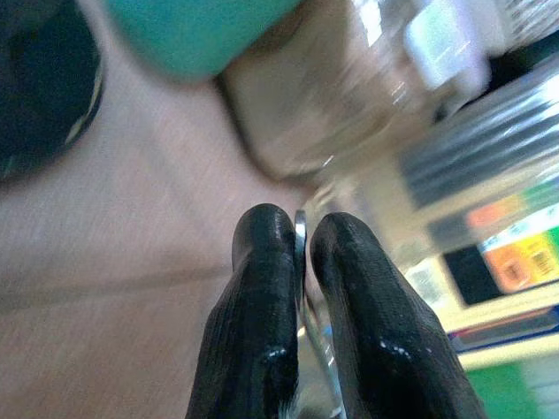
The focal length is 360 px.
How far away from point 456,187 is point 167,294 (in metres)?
0.184

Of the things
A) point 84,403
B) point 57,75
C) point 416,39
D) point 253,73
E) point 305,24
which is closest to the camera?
point 84,403

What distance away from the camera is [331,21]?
0.194 m

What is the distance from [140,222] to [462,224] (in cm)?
22.6

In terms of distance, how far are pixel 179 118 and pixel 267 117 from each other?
6.1cm

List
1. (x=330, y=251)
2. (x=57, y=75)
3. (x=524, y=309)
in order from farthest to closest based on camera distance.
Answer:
(x=524, y=309), (x=57, y=75), (x=330, y=251)

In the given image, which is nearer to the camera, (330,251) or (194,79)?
(330,251)

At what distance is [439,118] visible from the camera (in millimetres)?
206

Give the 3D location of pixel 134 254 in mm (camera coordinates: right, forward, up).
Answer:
(-54, 134, -17)

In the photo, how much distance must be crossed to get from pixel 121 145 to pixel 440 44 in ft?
0.528

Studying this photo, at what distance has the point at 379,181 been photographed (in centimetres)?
24.1

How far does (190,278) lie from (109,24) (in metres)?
0.126

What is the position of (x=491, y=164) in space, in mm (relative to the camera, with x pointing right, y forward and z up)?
(126, 211, 27)

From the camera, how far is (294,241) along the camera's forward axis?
92 mm

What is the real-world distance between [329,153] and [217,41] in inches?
3.56

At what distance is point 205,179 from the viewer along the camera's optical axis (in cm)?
18.6

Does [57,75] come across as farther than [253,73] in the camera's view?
No

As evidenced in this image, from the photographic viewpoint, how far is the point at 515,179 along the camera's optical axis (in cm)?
21.9

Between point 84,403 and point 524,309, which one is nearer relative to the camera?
point 84,403

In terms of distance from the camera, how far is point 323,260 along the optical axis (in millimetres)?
84

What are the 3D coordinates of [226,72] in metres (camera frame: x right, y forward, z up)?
(-0.035, 0.232, 0.089)

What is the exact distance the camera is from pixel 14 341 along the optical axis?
94mm

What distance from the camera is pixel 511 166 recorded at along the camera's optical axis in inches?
8.13
